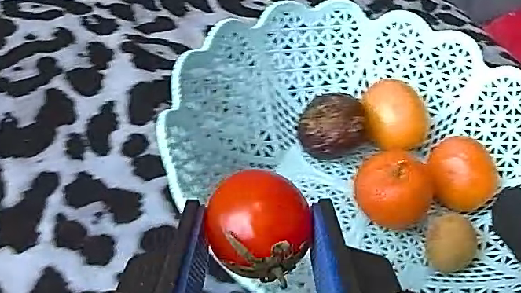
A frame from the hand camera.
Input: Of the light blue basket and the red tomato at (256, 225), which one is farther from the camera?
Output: The light blue basket
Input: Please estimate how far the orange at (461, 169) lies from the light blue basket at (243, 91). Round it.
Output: Around 5 in
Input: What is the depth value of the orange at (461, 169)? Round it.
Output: Around 9 in
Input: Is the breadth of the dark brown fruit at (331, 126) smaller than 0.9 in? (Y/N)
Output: N
